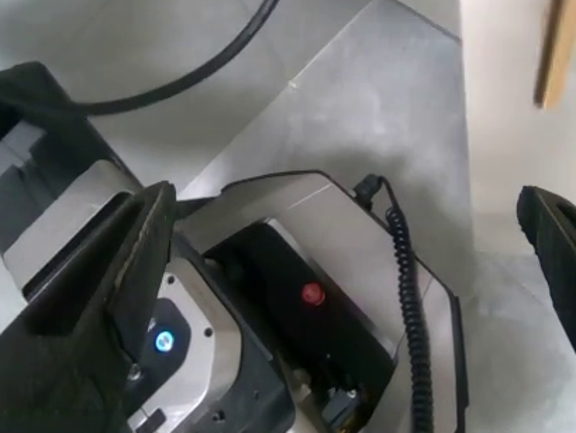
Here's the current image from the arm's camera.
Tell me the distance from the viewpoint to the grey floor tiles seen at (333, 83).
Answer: 91.1 centimetres
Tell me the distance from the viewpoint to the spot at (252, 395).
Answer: 43.7 centimetres
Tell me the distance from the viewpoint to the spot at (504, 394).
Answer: 65.3 centimetres
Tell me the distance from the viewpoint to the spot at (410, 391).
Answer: 59.7 centimetres
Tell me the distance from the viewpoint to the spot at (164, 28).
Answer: 73.8 centimetres
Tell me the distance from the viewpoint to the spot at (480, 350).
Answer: 68.0 centimetres
